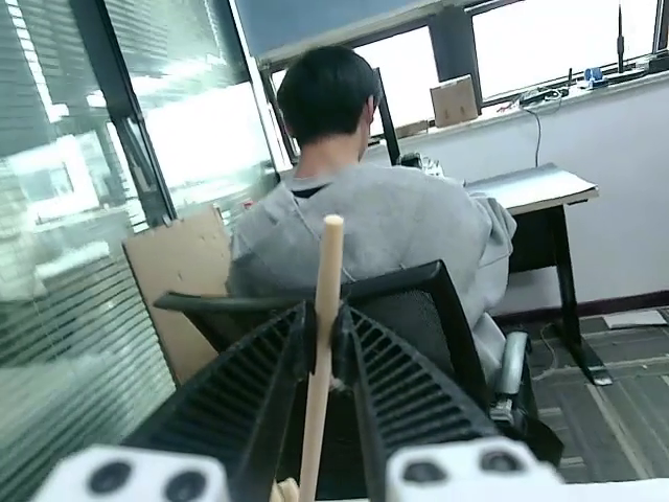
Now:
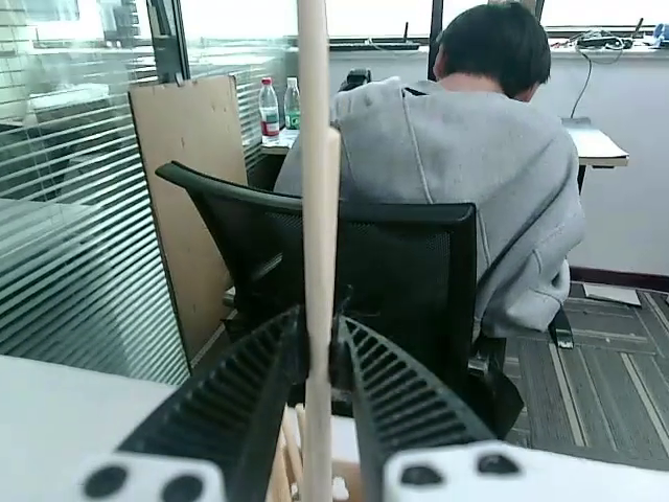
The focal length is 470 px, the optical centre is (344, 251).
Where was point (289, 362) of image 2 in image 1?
on the gripper
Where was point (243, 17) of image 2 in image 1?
[217, 156]
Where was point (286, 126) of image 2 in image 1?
hidden
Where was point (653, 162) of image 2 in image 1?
[626, 186]
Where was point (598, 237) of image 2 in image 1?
[601, 268]
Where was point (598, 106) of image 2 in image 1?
[558, 150]
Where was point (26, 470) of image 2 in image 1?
out of view
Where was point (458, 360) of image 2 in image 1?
hidden
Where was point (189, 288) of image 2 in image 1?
hidden
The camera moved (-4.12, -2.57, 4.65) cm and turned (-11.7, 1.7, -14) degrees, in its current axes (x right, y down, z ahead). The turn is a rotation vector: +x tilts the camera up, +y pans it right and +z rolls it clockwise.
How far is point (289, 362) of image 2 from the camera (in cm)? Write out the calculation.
Same point in image 1: it moves with the camera, so can't triangulate
Depth ≈ 11.8 cm
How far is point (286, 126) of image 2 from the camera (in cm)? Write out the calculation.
Same point in image 1: hidden, so can't triangulate
Depth ≈ 175.9 cm
